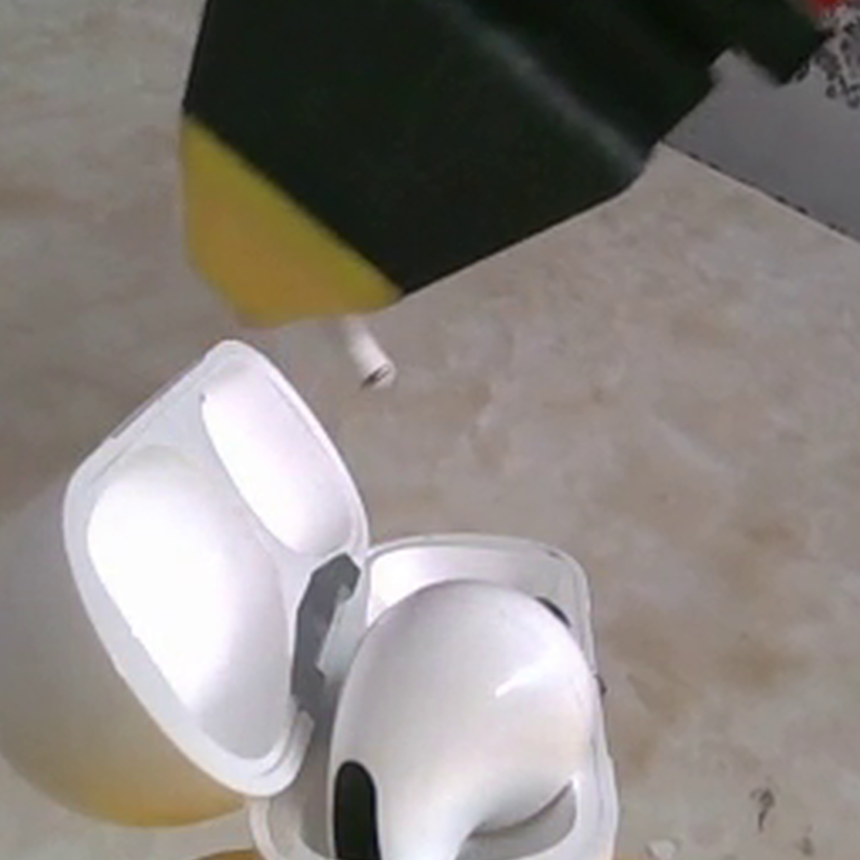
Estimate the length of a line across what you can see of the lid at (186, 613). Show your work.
Actual size ≈ 2.0 cm
Opposite edges: (69, 480), (303, 746)
Size in the image = √((303 - 69)² + (746 - 480)²) = 354 px
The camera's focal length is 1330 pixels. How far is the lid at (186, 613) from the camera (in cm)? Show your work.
Distance = focal length · actual size / size in the image = 1330 · 2.0 / 354 = 7.5 cm
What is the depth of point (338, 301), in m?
0.173
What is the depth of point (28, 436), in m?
0.411
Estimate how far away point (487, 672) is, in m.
0.073
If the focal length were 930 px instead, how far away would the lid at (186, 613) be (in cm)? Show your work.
Distance = focal length · actual size / size in the image = 930 · 2.0 / 354 = 5.3 cm
